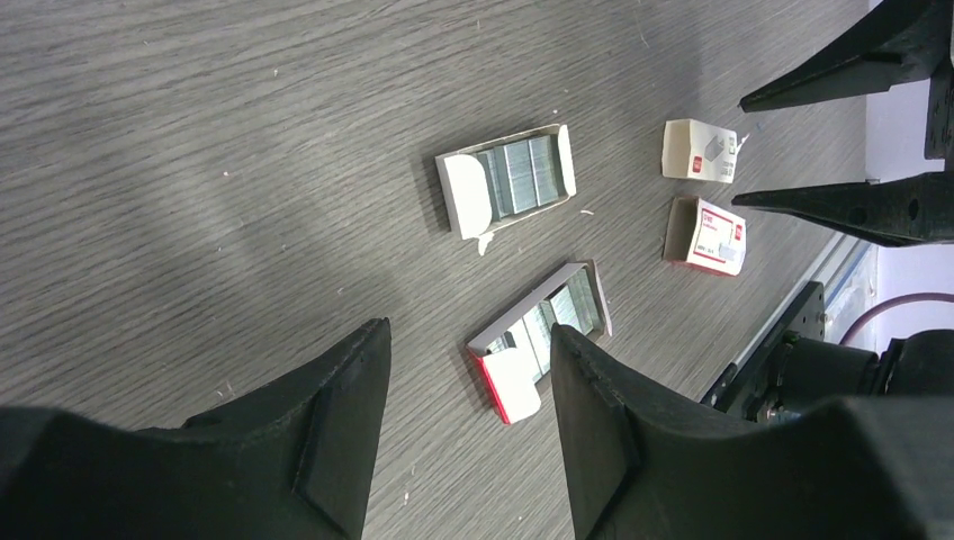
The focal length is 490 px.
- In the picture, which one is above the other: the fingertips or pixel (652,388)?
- In the picture, the fingertips are above pixel (652,388).
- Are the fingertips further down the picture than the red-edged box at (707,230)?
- Yes.
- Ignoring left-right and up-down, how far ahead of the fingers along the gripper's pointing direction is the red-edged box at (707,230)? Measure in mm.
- Estimated 115 millimeters.
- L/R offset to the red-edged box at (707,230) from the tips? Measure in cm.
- About 13.5 centimeters right.
